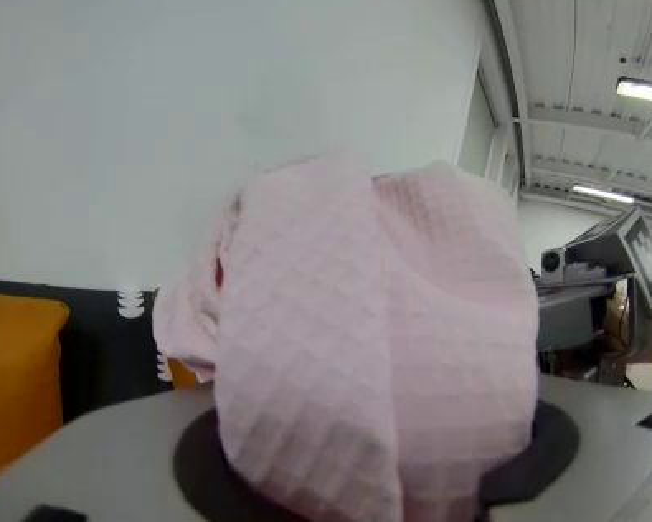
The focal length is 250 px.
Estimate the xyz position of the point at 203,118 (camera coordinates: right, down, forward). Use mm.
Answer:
(-261, -289, 450)

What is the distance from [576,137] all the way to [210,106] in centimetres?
421.8

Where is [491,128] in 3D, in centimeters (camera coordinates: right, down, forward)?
(191.0, -155.4, 229.1)

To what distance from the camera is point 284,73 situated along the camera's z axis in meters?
0.528

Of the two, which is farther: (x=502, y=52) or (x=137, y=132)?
(x=502, y=52)

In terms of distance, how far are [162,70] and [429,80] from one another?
112.9cm

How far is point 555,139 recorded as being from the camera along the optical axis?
2.431 m

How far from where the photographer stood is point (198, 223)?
20.02 inches

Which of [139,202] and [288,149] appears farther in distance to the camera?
[288,149]

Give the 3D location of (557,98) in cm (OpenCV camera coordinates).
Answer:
(259.3, -183.8, 176.8)

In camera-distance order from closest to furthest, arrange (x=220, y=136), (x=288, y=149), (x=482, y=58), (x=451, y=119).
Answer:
(x=220, y=136), (x=288, y=149), (x=451, y=119), (x=482, y=58)

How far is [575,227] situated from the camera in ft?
11.031

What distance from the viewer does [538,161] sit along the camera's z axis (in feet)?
10.213

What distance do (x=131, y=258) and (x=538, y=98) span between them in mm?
3717

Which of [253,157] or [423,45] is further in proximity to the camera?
[423,45]

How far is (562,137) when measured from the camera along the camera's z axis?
90.94 inches

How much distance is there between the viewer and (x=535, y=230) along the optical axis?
3822mm

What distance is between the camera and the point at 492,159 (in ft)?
7.987

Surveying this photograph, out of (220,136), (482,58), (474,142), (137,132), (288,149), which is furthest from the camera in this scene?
(474,142)

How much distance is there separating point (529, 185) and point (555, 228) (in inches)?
39.35

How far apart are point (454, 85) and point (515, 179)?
3414mm

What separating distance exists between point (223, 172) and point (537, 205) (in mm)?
5584

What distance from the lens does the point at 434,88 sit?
1003mm
